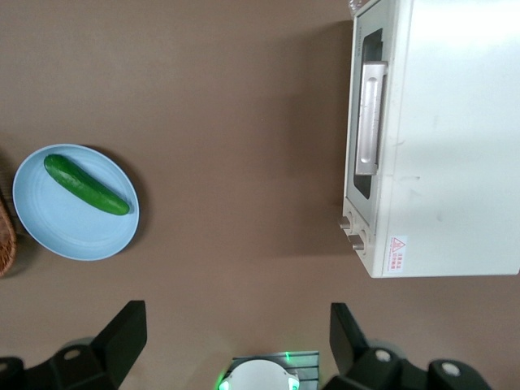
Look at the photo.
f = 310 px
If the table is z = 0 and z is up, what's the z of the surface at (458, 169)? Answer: ~20.9 centimeters
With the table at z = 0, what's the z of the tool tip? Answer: ~43.9 centimeters
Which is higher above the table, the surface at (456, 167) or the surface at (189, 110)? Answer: the surface at (456, 167)
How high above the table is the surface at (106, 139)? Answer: ~0.0 centimeters
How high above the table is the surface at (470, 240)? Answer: ~20.9 centimeters
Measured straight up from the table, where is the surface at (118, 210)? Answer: ~3.3 centimeters
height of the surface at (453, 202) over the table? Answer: ~20.9 centimeters
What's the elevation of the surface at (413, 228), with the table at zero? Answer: ~20.8 centimeters
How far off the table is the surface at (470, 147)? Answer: ~21.0 centimeters
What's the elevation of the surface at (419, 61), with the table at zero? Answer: ~20.8 centimeters
